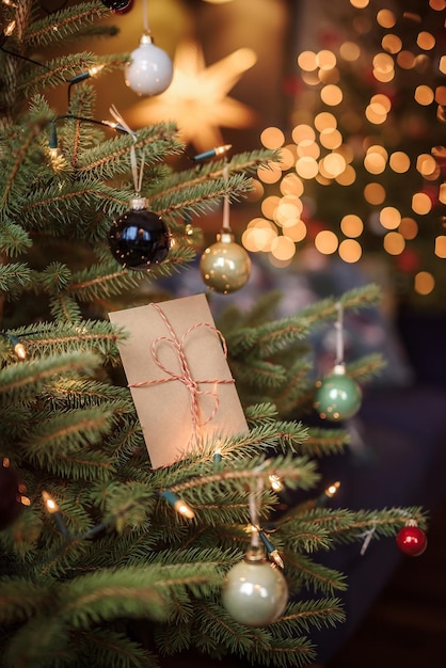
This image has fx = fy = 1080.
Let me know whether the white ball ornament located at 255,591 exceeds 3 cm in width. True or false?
true
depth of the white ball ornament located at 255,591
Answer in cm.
Roughly 95.3 cm.
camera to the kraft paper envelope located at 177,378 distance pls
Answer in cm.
Around 109.7 cm.
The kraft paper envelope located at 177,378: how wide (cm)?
Looks like 10.1 cm.
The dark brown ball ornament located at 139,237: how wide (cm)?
Maybe 5.9 cm.
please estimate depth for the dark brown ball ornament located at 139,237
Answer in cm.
It's 104.6 cm away.
